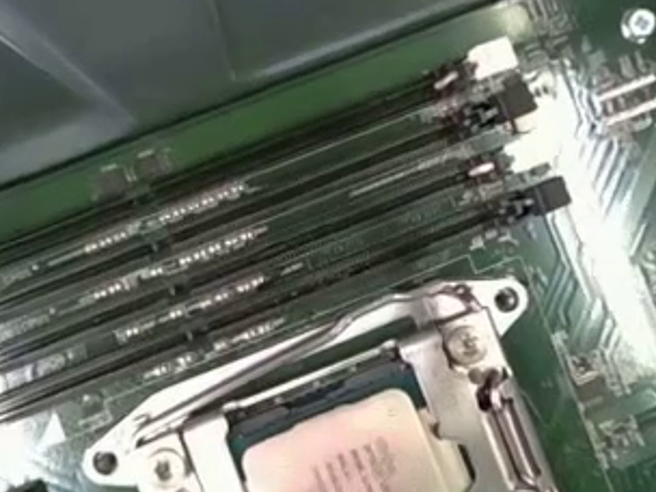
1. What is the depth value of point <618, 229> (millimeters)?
193 mm
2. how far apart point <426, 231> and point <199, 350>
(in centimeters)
5.5 cm
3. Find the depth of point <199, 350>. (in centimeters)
18.6 cm
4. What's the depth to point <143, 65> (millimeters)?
138 mm
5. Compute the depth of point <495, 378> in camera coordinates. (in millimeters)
185 mm
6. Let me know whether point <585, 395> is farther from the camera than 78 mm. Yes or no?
Yes
